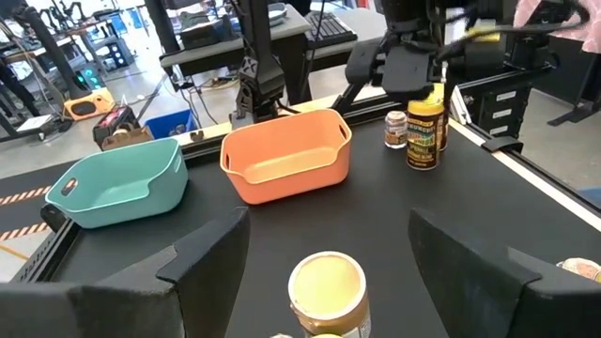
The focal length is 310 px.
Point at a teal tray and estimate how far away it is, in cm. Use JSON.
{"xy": [122, 186], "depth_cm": 60.8}
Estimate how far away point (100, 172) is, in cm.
59.1
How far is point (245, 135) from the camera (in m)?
0.56
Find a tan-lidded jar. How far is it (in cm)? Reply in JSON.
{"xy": [326, 282], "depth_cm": 23.1}
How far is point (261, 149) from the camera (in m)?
0.58
